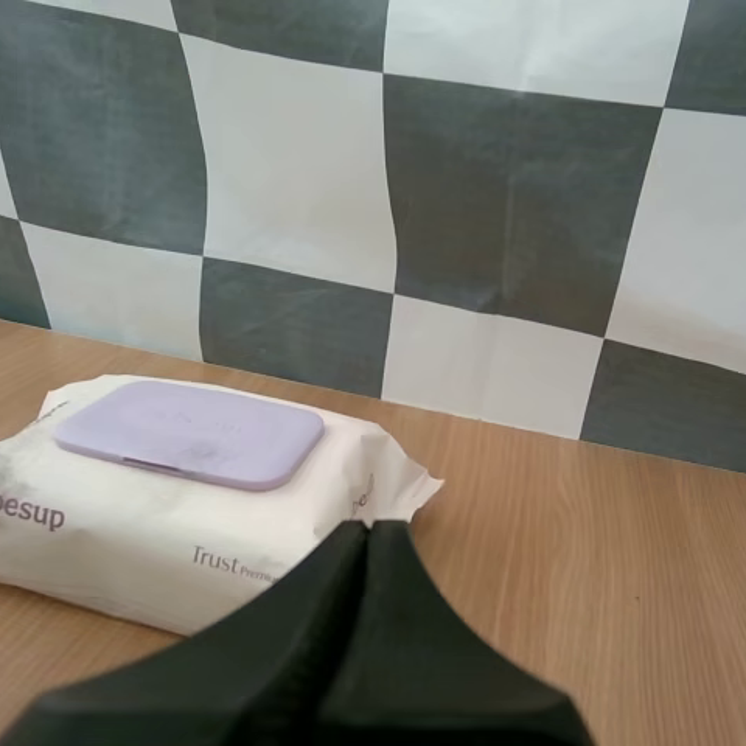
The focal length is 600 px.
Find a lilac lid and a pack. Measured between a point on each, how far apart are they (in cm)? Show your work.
Lilac lid: pixel (191, 434), depth ≈ 26.7 cm
Pack: pixel (162, 496), depth ≈ 24.3 cm
Difference across the image ≈ 2.3 cm
Depth difference = 26.7 − 24.3 = 2.4 cm
Straight-line distance = √(difference across the image² + depth difference²) = √(2.3² + 2.4²) = 3.3 cm
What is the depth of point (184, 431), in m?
0.27
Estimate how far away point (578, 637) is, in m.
0.29
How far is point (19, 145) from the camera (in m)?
0.45
